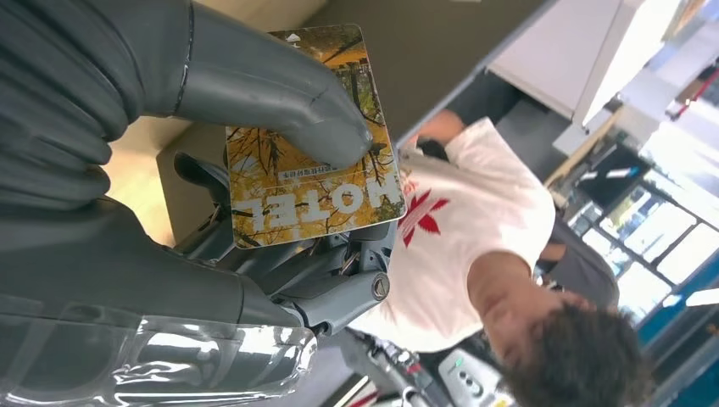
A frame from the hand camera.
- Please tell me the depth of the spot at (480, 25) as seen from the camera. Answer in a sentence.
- The depth of the spot at (480, 25) is 25.4 cm.
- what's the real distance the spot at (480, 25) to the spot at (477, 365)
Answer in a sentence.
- The distance of the spot at (480, 25) from the spot at (477, 365) is about 196.8 cm.
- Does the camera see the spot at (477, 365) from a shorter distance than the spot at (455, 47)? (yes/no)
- no
